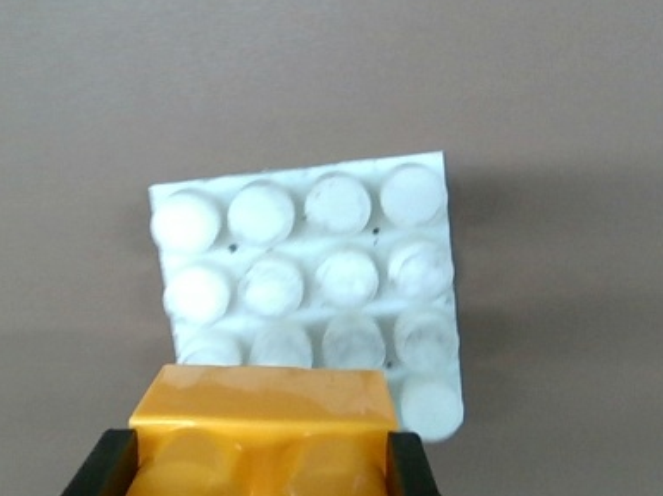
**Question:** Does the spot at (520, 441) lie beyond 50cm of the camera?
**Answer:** No

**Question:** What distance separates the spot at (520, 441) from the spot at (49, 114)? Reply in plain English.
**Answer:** Measured in 3D, the distance from the spot at (520, 441) to the spot at (49, 114) is 26.6cm.

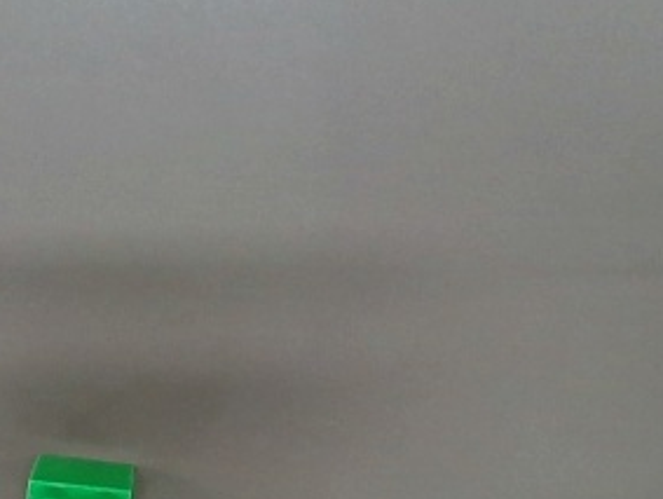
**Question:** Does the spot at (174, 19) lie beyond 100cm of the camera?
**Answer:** No

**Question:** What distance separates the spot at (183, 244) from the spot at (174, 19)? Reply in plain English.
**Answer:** Measured in 3D, the distance from the spot at (183, 244) to the spot at (174, 19) is 13.5cm.

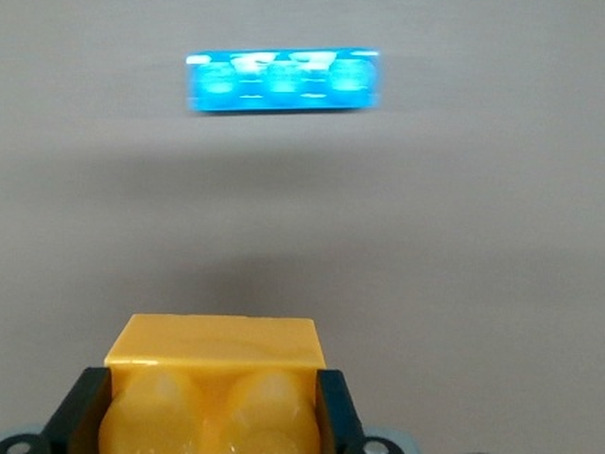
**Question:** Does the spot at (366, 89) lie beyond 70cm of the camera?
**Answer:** No

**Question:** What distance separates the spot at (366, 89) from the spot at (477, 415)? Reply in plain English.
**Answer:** Measured in 3D, the distance from the spot at (366, 89) to the spot at (477, 415) is 23.0cm.

